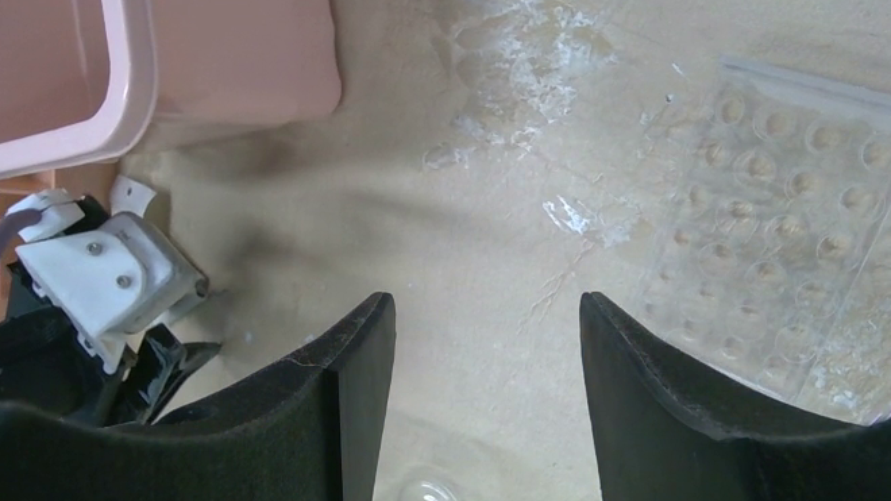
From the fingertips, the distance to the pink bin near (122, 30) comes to 16.0 centimeters.
